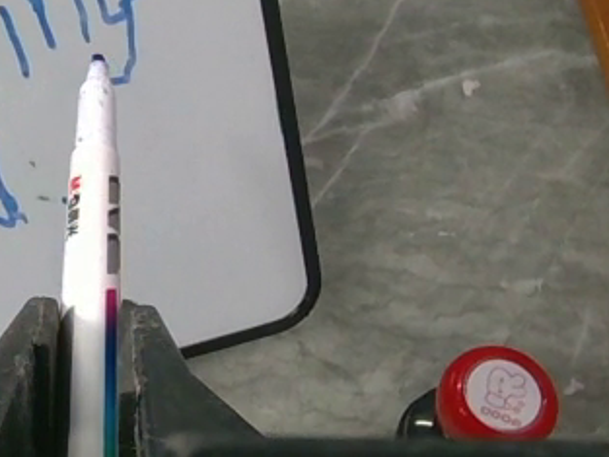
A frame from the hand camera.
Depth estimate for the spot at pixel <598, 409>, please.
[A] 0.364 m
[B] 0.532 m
[A]
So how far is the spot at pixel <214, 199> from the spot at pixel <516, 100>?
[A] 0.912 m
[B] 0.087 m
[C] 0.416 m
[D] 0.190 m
[D]
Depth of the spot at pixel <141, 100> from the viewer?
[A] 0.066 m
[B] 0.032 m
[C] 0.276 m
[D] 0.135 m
[C]
